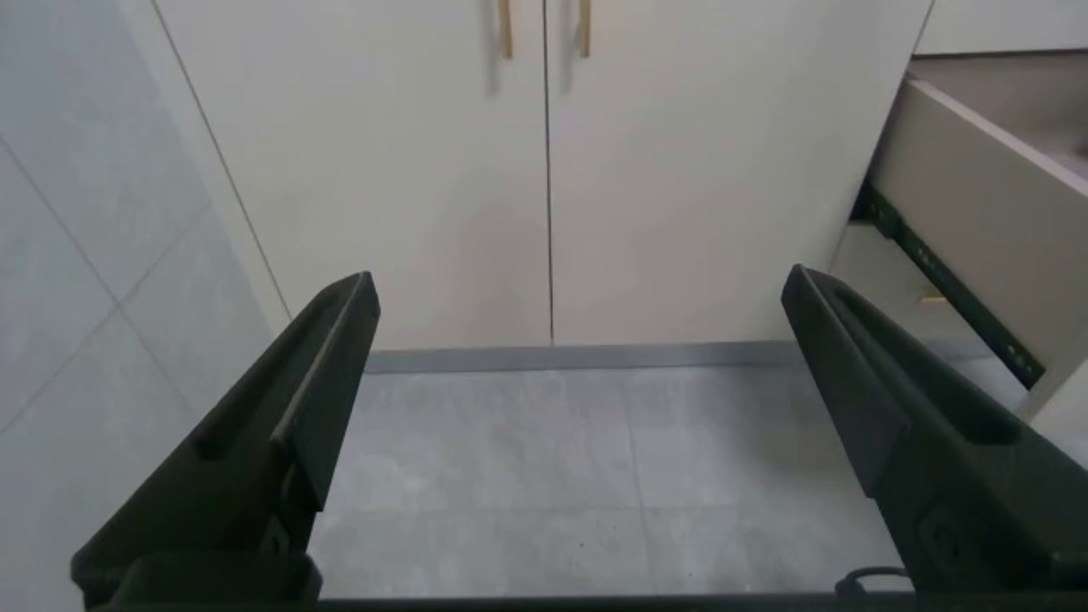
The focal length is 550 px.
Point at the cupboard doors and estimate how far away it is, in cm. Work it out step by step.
Location: (509, 170)
Opposite edges: (230, 174), (546, 174)
Span in pixels = 546 − 230 = 316 px
True span ≈ 39.3 cm
Distance = focal length × true span ÷ span in pixels = 550 × 39.3 ÷ 316 = 68.4 cm
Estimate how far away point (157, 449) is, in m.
0.579
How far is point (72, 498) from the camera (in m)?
0.468
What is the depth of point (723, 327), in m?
0.895
